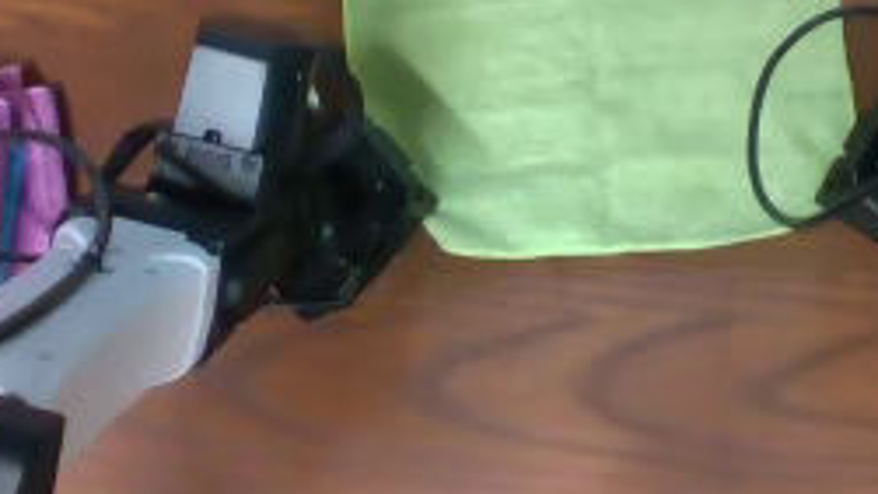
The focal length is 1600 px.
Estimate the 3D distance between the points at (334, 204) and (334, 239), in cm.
1.7
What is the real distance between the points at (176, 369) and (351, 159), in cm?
21.1
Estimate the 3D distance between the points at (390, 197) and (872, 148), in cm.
24.6
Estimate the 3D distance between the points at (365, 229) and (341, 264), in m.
0.022
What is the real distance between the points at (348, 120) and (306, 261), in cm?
8.1
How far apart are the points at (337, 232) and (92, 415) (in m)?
0.249
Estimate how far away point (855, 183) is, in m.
0.806
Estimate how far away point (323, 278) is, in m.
0.837
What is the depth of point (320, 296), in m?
0.838
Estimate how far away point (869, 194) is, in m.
0.809
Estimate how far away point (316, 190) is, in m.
0.791
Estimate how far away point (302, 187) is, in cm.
78.4
